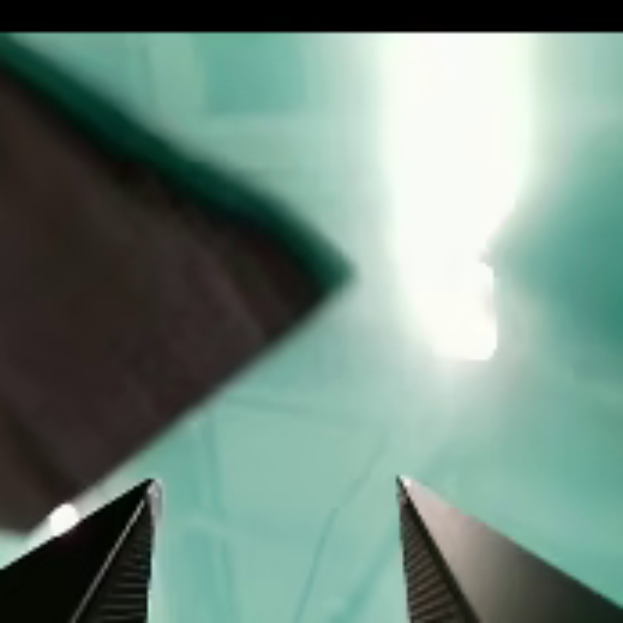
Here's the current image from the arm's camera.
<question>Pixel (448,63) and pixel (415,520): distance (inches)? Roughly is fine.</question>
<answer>4 inches</answer>
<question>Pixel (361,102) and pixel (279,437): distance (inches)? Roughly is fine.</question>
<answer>4 inches</answer>
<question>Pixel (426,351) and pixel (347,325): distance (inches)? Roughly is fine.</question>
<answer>1 inch</answer>
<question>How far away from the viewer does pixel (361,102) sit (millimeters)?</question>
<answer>205 millimeters</answer>
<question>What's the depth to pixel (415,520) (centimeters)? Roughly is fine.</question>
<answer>16 centimeters</answer>
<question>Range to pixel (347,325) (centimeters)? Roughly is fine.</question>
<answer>23 centimeters</answer>
